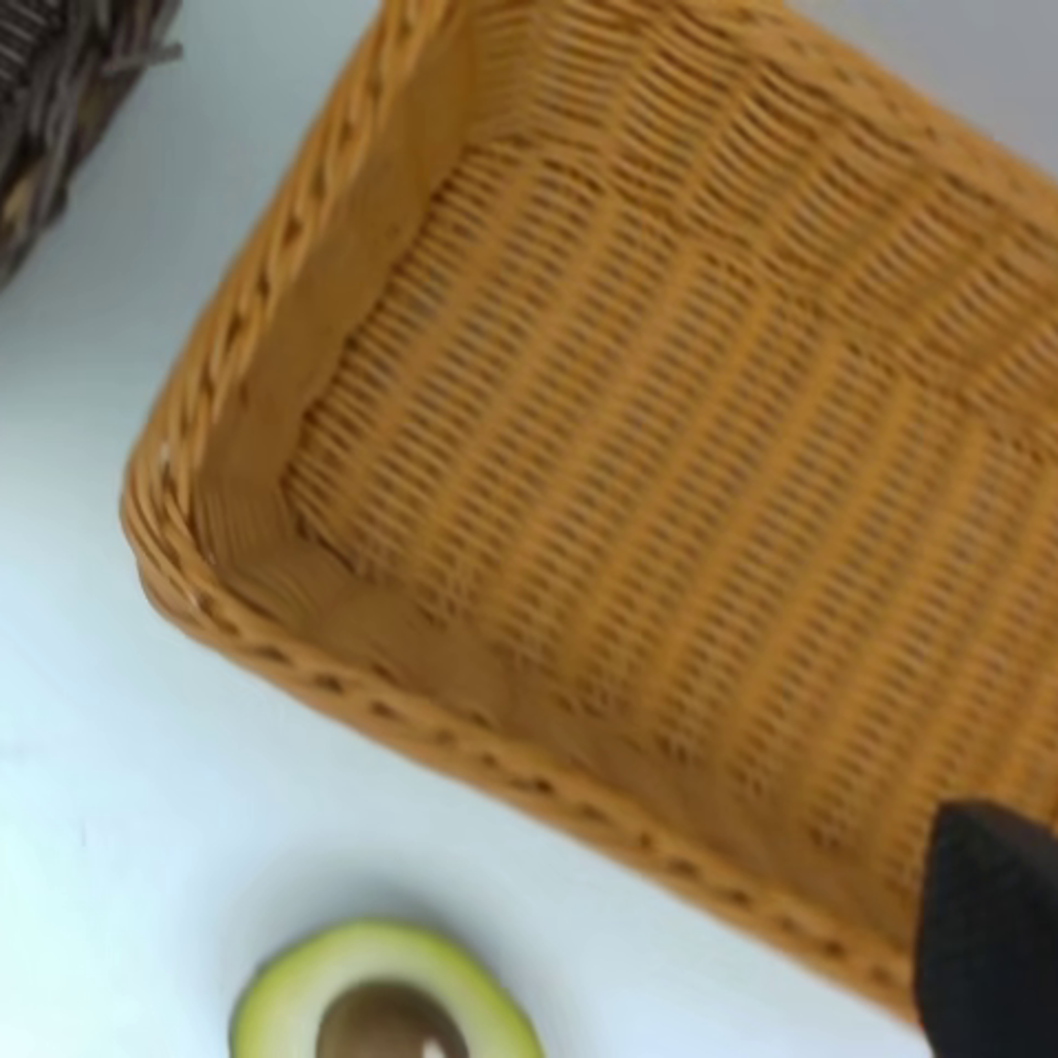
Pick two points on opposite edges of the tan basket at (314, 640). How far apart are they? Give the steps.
Physical span ≈ 19.1 cm
Edges: (511, 802), (894, 79)
Apparent span = √((894 - 511)² + (802 - 79)²) = 818 px
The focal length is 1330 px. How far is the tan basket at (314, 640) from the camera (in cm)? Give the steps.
Distance from the camera = focal length · physical span / apparent span = 1330 · 19.1 / 818 = 31.1 cm
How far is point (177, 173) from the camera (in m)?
0.356
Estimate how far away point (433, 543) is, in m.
0.343
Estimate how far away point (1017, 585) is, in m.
0.369
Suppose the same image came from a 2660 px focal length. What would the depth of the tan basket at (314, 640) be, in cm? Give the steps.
Distance from the camera = focal length · physical span / apparent span = 2660 · 19.1 / 818 = 62.1 cm
